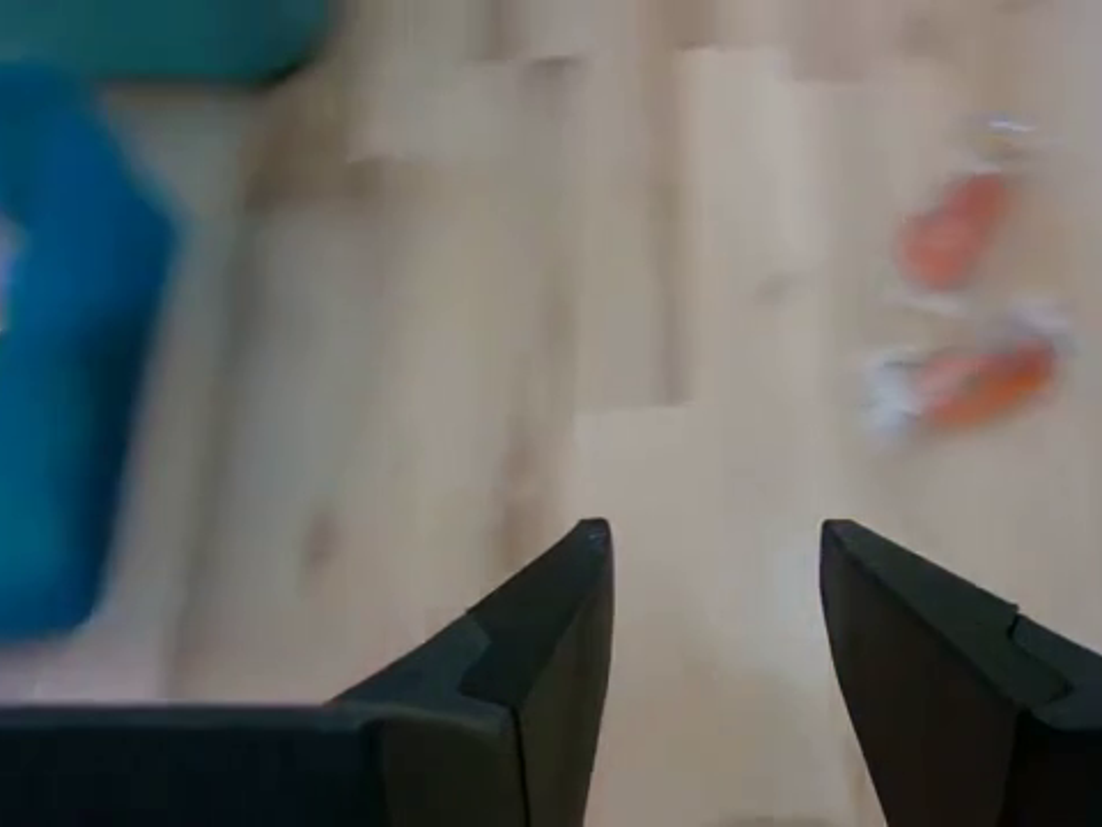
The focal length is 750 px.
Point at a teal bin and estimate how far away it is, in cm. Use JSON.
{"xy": [239, 42], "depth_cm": 28.4}
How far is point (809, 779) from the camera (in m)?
0.218
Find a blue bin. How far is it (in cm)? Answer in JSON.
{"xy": [10, 134], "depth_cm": 25.8}
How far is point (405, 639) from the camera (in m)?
0.238
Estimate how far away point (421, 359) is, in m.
0.268
